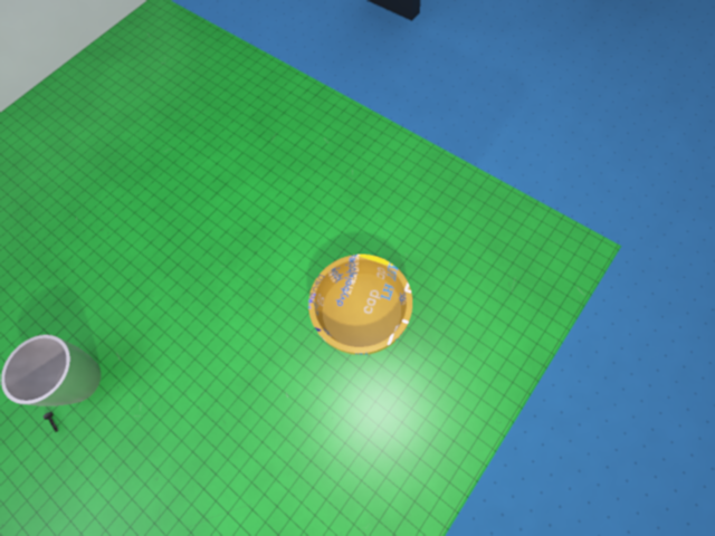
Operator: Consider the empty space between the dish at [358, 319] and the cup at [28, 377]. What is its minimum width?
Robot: 191 mm.
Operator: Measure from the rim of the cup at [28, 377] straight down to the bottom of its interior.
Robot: 50 mm.
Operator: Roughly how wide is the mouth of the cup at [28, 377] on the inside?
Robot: 49 mm.
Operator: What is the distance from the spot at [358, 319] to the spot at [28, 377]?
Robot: 281 mm.
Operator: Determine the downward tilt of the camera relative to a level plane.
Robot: 66 deg.
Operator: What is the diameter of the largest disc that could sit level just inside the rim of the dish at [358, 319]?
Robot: 80 mm.
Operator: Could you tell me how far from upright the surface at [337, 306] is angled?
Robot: 90 deg.
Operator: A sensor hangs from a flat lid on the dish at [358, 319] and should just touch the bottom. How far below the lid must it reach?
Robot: 23 mm.
